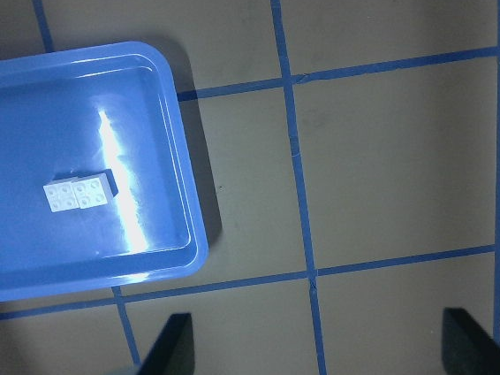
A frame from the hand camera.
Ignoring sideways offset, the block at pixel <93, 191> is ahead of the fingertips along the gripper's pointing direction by 29.7 cm.
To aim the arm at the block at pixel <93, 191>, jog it 22.6 cm left and 0.9 cm up.
